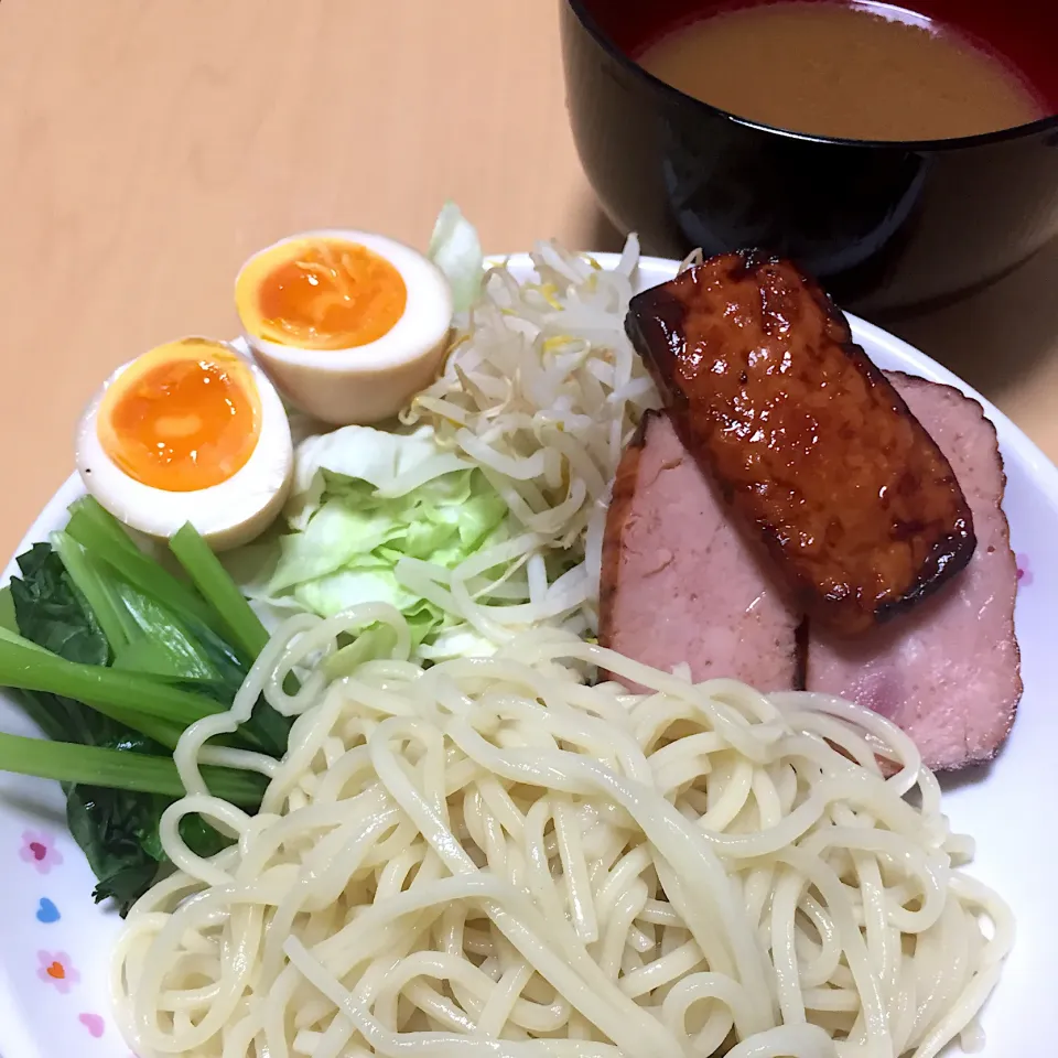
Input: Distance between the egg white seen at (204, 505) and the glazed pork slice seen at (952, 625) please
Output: 160 mm
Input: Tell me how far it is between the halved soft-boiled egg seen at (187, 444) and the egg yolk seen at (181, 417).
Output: 7 mm
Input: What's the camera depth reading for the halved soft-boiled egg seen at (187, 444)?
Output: 329 mm
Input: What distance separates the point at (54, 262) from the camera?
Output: 422 mm
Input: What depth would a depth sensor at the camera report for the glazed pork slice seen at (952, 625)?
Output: 325 mm
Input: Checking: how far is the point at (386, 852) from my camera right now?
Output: 293 mm
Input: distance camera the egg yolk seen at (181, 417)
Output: 332 mm
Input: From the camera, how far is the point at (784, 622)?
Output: 326 mm
